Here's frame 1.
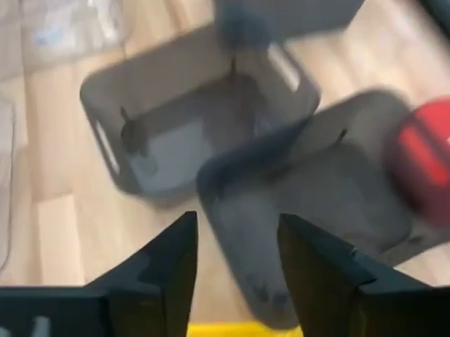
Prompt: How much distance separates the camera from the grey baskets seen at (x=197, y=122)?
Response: 14.0 inches

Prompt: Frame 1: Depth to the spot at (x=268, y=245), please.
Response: 12.0 inches

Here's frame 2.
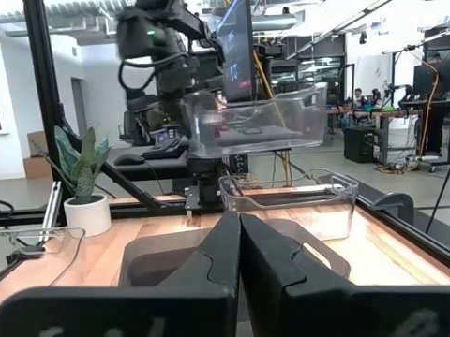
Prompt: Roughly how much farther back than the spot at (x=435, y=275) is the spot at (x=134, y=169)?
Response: 25.0 inches

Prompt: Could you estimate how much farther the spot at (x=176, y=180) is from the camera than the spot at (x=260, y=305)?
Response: 41.0 inches

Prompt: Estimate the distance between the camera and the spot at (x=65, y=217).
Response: 28.1 inches

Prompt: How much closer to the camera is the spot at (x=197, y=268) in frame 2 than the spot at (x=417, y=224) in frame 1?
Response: 9.5 inches

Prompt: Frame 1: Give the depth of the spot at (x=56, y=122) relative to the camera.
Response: 14.3 inches

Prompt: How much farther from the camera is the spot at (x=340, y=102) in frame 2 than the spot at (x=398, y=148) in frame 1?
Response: 203.6 inches

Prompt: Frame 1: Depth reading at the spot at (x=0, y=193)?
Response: 13.0 inches

